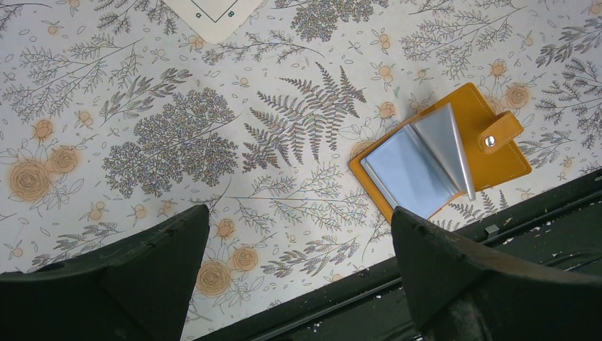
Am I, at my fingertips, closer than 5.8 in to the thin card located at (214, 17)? no
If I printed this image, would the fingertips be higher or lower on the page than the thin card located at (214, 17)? lower
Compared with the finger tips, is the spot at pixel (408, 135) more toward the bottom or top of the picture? top
